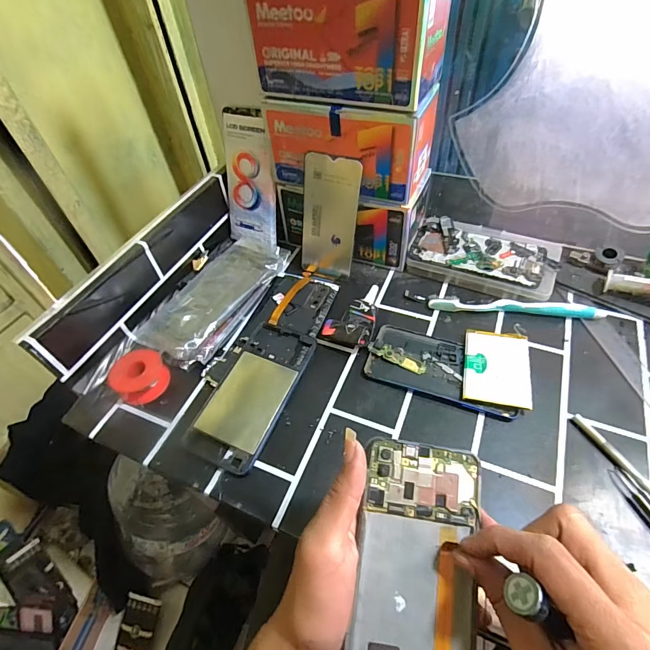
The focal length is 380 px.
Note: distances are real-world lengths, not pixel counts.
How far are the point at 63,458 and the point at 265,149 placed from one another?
3.051 feet

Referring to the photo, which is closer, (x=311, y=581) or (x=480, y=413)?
(x=311, y=581)

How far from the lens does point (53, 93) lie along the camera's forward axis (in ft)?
2.245

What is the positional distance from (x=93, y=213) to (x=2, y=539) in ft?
2.729

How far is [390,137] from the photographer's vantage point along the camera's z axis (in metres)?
0.389

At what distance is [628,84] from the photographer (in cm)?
36.1

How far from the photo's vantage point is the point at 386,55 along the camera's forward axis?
13.45 inches

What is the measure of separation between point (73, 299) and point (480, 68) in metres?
0.481

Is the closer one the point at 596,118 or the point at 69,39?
the point at 596,118

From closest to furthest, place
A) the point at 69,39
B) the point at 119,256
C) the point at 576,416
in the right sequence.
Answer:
1. the point at 576,416
2. the point at 119,256
3. the point at 69,39

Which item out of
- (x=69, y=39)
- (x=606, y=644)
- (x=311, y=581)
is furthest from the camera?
(x=69, y=39)

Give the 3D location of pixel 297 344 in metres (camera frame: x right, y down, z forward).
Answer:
(-0.031, 0.021, 0.432)

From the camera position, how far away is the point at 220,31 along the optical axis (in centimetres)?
46.1

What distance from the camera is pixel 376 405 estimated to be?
0.385m

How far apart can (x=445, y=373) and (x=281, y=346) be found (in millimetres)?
180

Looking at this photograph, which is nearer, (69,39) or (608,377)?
(608,377)

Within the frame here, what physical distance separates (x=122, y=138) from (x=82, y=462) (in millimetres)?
785

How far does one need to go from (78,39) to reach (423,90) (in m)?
0.714

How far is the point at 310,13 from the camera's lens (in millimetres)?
346

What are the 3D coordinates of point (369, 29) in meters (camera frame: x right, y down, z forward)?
(0.039, -0.259, 0.337)

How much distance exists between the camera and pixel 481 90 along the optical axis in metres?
0.418

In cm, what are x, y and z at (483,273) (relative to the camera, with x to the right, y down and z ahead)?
(18.9, -6.1, 45.8)

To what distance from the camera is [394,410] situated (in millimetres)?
382
